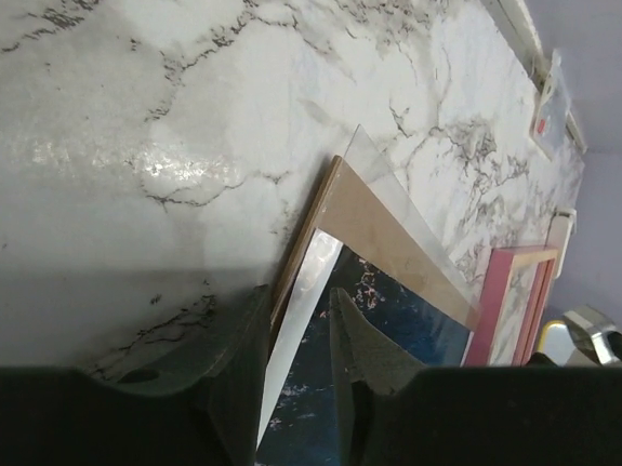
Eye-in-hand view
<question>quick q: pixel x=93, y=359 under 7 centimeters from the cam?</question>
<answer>No.</answer>
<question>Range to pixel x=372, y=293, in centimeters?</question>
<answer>21.2 centimeters.</answer>
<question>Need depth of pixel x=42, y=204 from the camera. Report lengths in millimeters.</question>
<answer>90 millimeters.</answer>
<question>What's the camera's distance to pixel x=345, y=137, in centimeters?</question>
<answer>17.2 centimeters.</answer>
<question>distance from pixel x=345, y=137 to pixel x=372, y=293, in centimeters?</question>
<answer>8.2 centimeters.</answer>
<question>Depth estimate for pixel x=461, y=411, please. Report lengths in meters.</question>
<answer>0.031 meters.</answer>
